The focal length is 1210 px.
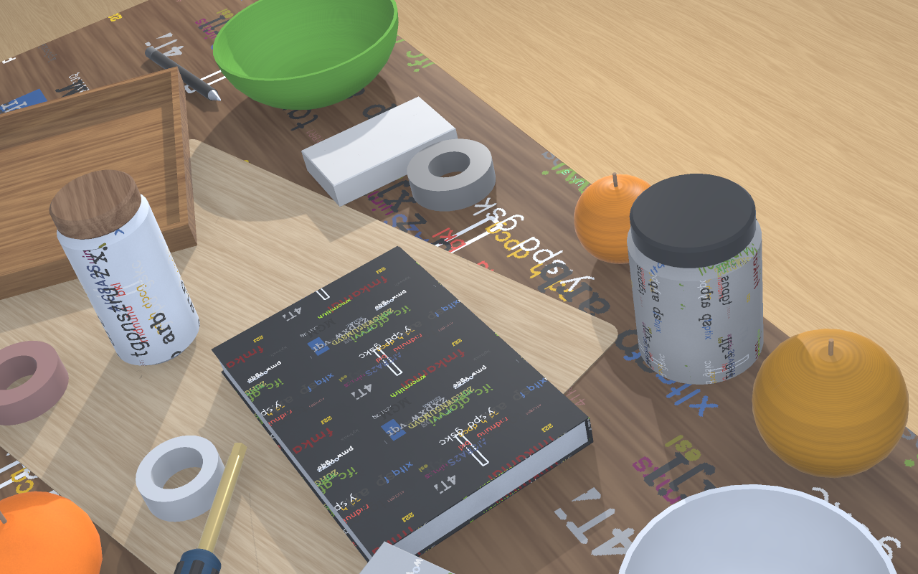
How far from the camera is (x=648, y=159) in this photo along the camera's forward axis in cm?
211.9

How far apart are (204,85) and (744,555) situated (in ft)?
2.187

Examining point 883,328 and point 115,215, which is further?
point 883,328

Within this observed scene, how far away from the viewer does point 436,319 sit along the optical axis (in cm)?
77.4

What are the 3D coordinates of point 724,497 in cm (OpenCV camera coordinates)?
(13.6, 10.8, 62.3)

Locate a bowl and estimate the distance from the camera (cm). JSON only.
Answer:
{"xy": [306, 49], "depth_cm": 109.2}

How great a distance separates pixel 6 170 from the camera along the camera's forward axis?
104.0cm

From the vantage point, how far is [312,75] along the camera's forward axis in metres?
0.964

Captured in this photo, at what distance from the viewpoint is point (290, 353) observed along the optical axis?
775 mm

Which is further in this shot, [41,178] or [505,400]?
[41,178]

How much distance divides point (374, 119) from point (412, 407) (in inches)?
12.64

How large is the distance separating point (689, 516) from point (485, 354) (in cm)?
17.5

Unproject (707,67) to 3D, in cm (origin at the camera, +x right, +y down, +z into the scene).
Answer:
(47.2, -41.6, 230.0)

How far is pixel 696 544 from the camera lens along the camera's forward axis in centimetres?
62.4

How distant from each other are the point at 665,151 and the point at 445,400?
148.8 cm

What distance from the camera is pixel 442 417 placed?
0.710m

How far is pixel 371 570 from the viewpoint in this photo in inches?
24.38

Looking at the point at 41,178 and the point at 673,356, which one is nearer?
the point at 673,356
